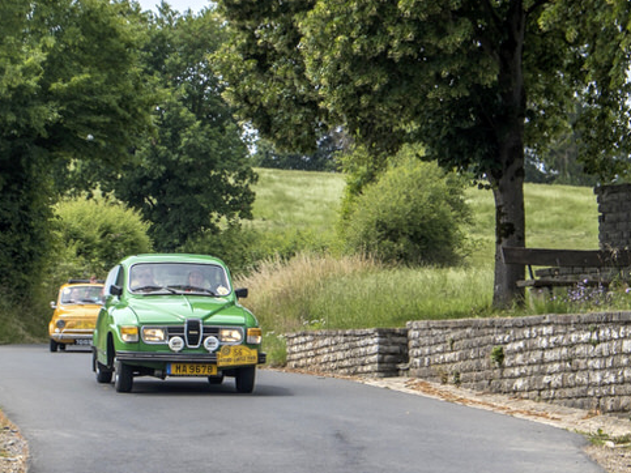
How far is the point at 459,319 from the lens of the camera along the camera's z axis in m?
19.1

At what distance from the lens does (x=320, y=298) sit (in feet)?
87.6

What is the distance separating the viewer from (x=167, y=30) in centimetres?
7020

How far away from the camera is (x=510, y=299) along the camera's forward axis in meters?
22.2

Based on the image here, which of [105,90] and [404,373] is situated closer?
[404,373]

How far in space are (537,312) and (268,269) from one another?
1388cm

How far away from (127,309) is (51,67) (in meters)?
23.7

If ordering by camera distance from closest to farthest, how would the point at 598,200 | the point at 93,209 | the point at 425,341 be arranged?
the point at 425,341 < the point at 598,200 < the point at 93,209

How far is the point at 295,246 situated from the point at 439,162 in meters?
37.8

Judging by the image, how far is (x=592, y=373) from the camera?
15.0 meters

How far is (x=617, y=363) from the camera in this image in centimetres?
1445

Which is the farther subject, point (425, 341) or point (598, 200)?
point (598, 200)

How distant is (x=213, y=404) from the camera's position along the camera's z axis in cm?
1606

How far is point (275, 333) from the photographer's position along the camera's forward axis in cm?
2674

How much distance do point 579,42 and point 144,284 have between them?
10.5 m

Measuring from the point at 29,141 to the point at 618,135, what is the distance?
18.9 m

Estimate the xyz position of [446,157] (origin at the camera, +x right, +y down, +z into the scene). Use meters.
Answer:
(2.39, -1.45, 23.96)

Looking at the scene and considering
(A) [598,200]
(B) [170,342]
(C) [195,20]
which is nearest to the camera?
(B) [170,342]

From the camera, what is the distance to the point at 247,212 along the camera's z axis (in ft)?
220

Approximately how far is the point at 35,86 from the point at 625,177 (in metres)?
16.9

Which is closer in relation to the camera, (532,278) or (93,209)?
(532,278)

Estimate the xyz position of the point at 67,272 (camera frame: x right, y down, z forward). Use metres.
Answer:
(-9.26, 1.34, 47.98)

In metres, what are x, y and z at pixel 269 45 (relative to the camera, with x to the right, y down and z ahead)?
(-0.92, -3.82, 25.88)
